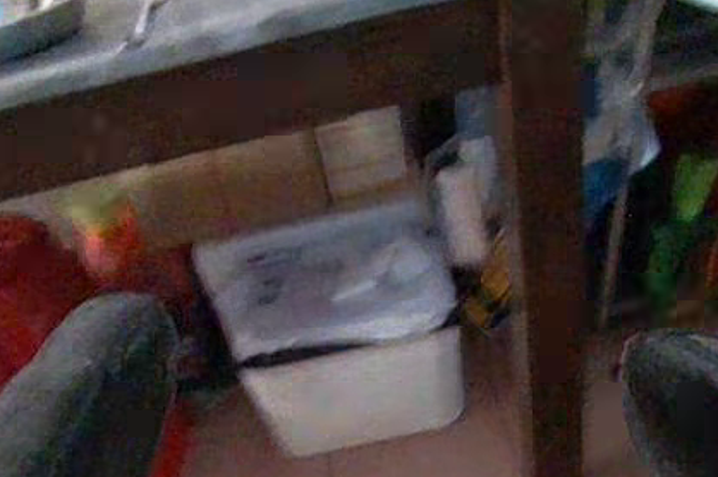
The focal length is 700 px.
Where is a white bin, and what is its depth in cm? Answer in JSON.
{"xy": [394, 386], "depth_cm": 100.3}
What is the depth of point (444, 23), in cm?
51.5
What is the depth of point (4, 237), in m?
0.90
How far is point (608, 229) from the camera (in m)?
1.01
